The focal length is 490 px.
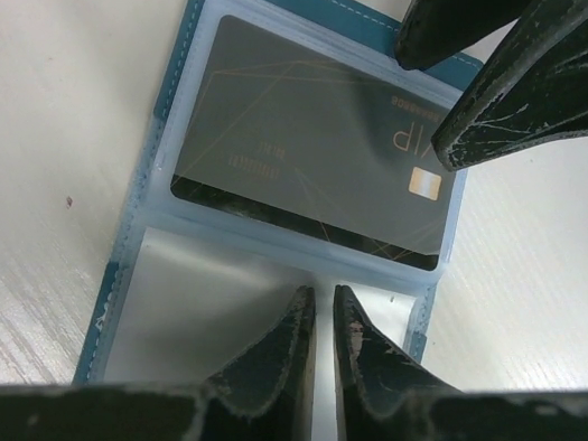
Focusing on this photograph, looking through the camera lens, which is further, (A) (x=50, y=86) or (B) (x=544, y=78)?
(A) (x=50, y=86)

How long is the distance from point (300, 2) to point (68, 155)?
0.276 feet

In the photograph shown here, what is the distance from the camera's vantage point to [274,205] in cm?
14.2

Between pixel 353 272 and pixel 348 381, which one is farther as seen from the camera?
pixel 353 272

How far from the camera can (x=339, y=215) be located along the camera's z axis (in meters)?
0.147

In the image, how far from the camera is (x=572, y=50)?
101mm

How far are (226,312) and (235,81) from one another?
67mm

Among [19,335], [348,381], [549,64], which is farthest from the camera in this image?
[19,335]

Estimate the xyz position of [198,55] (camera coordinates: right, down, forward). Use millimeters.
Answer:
(-26, -46, 138)

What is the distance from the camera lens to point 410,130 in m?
0.154

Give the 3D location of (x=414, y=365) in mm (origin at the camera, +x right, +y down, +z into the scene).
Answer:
(22, 26, 85)

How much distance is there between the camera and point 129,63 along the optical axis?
0.145 meters

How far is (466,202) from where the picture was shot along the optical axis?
0.174 m

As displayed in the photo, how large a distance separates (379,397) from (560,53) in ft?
0.274

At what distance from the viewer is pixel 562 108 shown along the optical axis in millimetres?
115

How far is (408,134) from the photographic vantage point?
6.06 inches

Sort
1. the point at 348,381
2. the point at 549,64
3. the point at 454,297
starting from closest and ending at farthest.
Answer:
1. the point at 348,381
2. the point at 549,64
3. the point at 454,297

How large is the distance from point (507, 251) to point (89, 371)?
147 millimetres

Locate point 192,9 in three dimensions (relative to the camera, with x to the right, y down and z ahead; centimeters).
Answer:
(-3.0, -6.3, 14.9)

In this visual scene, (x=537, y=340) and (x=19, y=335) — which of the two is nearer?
(x=19, y=335)

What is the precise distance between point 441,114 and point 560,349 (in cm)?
10.7

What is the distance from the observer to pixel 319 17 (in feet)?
0.515

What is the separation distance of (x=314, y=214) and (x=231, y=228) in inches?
0.97
